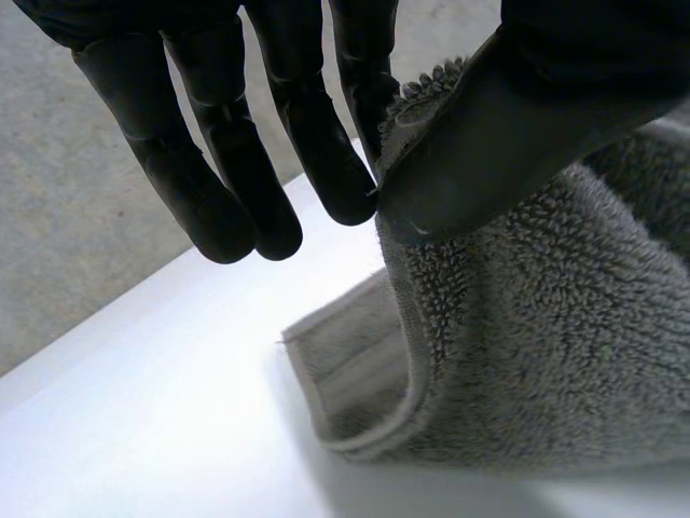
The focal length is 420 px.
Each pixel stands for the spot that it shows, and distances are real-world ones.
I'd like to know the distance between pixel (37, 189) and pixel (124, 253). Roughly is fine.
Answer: Somewhere around 0.14 m.
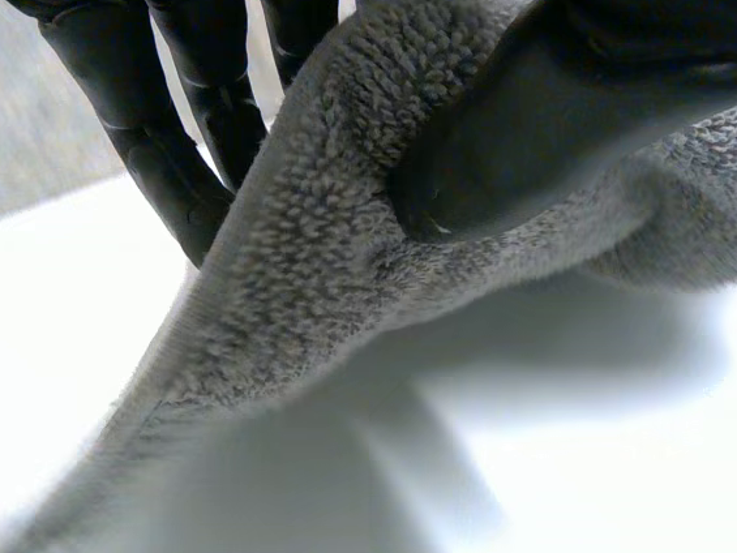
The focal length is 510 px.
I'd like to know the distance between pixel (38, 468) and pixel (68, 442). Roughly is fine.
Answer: Somewhere around 0.02 m.
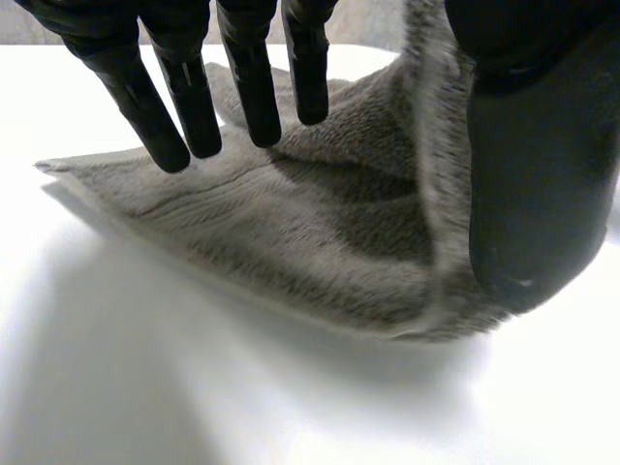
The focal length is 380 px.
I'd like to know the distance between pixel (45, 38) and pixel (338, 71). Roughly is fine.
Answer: Somewhere around 0.47 m.
